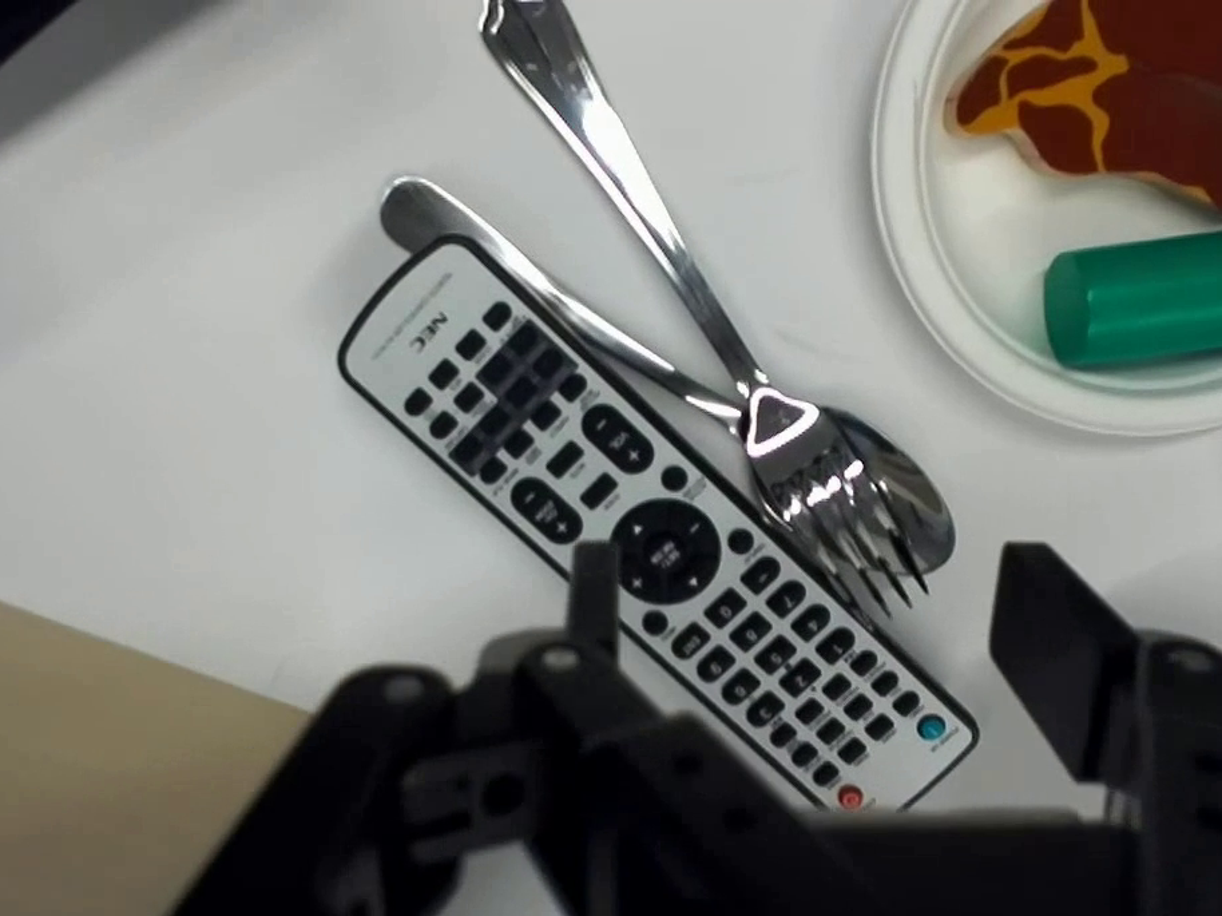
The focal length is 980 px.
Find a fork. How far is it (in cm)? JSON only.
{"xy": [822, 499], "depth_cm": 26.6}
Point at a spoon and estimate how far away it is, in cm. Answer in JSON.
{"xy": [424, 215], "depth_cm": 25.8}
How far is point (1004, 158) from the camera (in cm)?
25.8
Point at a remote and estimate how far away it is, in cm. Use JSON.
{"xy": [507, 403], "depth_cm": 24.3}
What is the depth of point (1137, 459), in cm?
27.6
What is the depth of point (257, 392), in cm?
27.2
